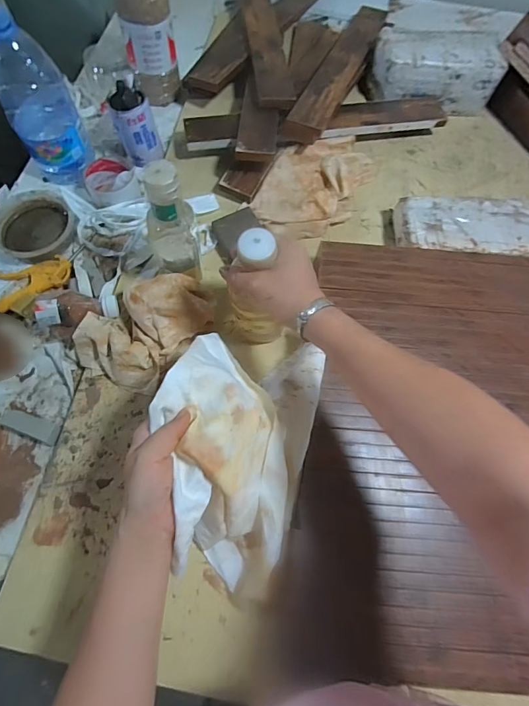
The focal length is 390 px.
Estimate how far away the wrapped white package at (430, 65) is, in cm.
74.3
